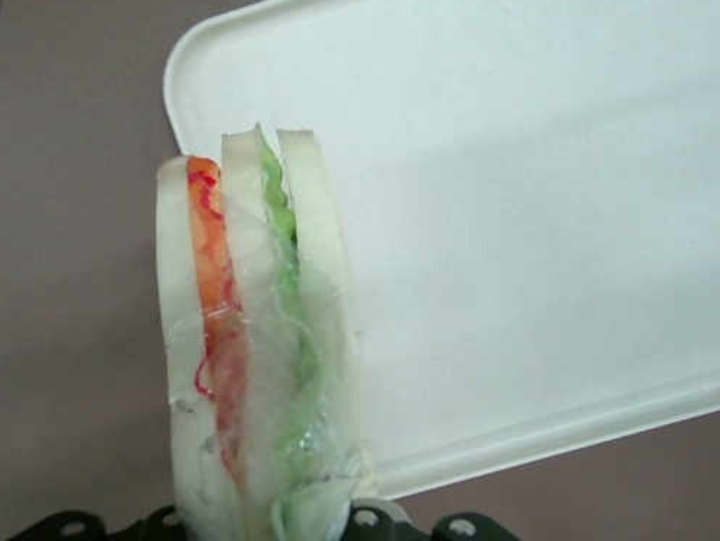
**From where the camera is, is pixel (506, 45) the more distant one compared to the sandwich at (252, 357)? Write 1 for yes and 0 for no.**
1

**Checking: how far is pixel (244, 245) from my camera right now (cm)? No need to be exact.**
roughly 14 centimeters

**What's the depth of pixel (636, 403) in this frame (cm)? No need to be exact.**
roughly 32 centimeters

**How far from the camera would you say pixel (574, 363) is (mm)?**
roughly 317 millimeters

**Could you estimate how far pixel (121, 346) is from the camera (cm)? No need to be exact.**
roughly 30 centimeters

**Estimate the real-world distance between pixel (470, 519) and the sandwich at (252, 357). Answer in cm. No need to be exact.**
roughly 5 centimeters

